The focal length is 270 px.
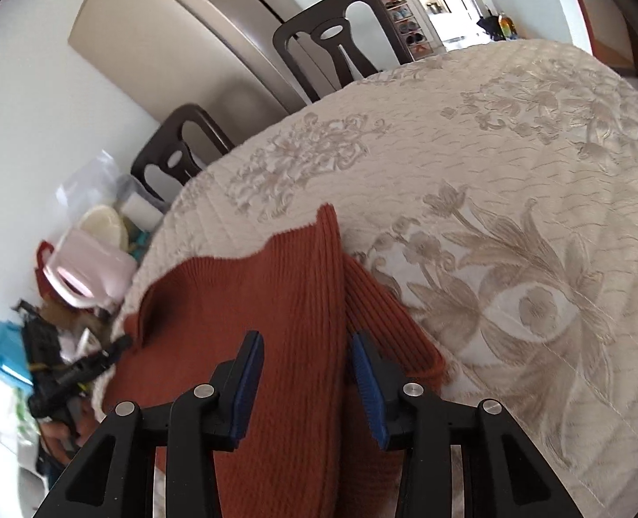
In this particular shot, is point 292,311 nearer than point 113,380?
Yes

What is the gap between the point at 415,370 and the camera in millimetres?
103

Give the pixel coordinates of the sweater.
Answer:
(262, 327)

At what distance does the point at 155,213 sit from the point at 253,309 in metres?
0.622

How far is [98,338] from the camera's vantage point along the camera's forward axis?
0.428 metres

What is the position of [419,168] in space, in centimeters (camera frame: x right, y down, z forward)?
(7.3, -6.7, 18.2)

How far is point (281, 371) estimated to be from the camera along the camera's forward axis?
12.8cm

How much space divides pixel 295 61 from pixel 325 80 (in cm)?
18.1

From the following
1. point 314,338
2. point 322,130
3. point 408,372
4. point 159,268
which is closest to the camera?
point 408,372

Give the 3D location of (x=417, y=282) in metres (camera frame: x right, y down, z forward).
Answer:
(0.052, 0.012, 0.137)

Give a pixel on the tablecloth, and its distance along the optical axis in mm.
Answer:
[528,194], 119 mm

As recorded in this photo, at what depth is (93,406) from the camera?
320 mm

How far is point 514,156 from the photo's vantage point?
0.136 meters

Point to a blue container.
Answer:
(1, 350)

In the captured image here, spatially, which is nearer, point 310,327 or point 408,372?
point 408,372

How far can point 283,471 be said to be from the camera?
0.305 ft

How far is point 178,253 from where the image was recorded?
378 millimetres

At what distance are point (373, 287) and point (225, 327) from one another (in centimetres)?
11.6

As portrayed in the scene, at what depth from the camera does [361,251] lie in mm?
172

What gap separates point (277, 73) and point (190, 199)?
604 mm
